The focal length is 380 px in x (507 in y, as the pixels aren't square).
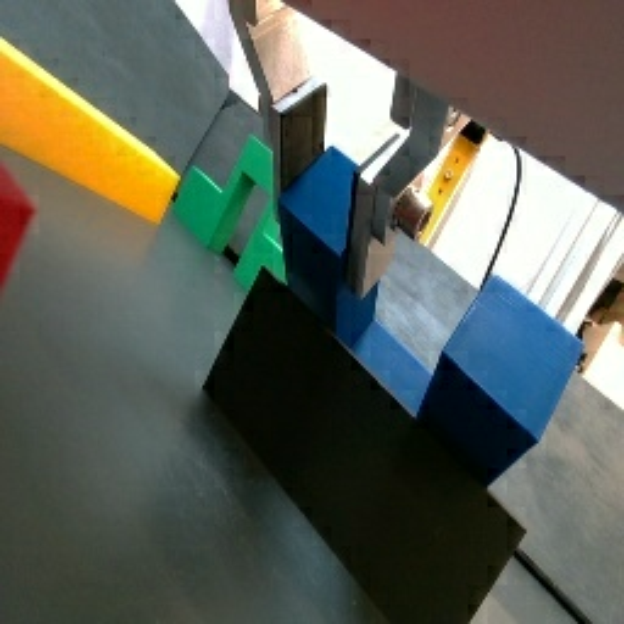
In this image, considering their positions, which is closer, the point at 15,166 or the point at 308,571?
the point at 308,571

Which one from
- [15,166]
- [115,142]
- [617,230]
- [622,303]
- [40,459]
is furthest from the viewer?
[622,303]

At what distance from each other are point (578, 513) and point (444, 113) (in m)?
0.367

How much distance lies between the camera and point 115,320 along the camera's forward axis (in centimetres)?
15.8

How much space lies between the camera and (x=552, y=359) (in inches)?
4.37

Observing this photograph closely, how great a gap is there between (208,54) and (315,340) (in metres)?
0.530

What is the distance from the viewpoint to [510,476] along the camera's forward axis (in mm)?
347

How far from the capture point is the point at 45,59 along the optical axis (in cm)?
32.1

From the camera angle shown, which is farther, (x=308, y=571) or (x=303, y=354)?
(x=303, y=354)

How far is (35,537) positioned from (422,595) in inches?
4.51

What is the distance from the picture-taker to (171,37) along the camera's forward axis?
0.484m

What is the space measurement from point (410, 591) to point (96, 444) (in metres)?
0.106

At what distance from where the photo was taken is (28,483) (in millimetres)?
80

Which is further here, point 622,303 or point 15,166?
point 622,303

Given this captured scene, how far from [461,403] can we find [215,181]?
45.4 cm

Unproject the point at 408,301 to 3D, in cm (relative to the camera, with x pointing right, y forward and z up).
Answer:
(11.9, 43.7, 1.2)

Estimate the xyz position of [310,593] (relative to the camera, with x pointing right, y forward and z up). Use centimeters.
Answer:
(0.2, 11.5, -6.3)

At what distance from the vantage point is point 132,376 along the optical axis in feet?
0.447

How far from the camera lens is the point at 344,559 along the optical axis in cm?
13.9

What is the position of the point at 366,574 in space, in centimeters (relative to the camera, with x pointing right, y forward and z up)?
(2.2, 13.6, -7.0)

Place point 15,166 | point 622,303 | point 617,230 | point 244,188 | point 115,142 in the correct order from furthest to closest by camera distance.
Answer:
point 622,303 → point 617,230 → point 244,188 → point 115,142 → point 15,166

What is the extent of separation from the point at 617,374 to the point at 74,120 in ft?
13.698

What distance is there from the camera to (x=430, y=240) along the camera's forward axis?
551 mm
